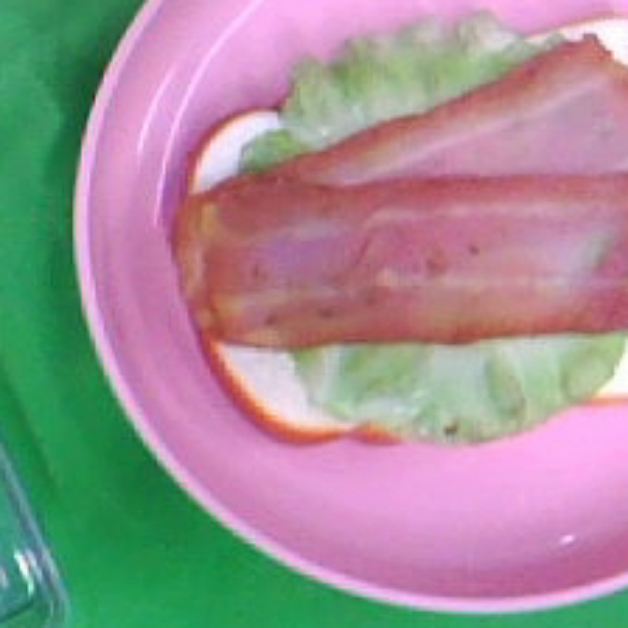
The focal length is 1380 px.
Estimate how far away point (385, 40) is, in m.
0.37
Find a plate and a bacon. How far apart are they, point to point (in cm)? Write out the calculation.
Plate: at (578, 508), depth ≈ 38.6 cm
Bacon: at (466, 256), depth ≈ 36.5 cm
Gap in the image plane ≈ 7.7 cm
Depth gap = 38.6 - 36.5 = 2.1 cm
Total distance = sqrt(gap in the image plane^2 + depth gap^2) = sqrt(7.7^2 + 2.1^2) = 8.0 cm
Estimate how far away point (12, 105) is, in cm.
39.3
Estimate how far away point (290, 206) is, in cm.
36.3
